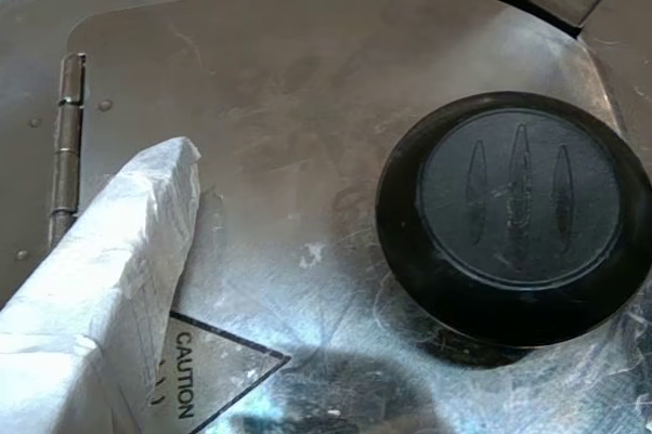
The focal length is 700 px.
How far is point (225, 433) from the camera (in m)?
0.11
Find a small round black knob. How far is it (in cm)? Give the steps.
Position in the image: (539, 202)
Edge pixels: (424, 309), (606, 127)
Apparent span = sqrt((606 - 424)^2 + (309 - 127)^2) = 257 px
True span: about 4.0 cm
Depth = focal length * true span / apparent span = 700 * 4.0 / 257 = 10.9 cm
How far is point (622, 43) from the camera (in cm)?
14.1
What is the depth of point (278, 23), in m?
0.14
